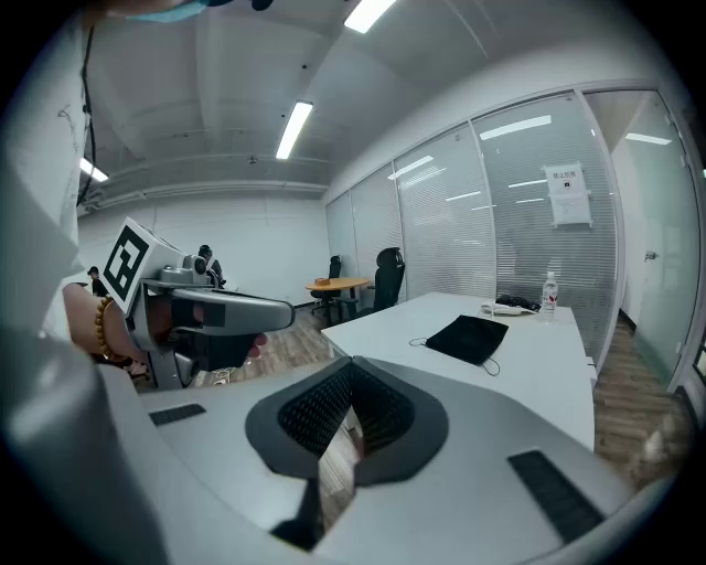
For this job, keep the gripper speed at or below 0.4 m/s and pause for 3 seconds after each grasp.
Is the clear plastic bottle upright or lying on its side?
The clear plastic bottle is upright.
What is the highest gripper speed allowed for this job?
0.4 m/s
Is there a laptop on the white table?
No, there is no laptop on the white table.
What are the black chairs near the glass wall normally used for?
They are normally used for sitting on.
For this image, is the camera closer to the point at column 254, row 285 or not, when compared with the point at column 275, row 361? Answer in JSON.
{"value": false}
hey which is further back, the point at column 258, row 236 or the bag located at column 467, row 338
Answer in JSON.
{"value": "point at column 258, row 236"}
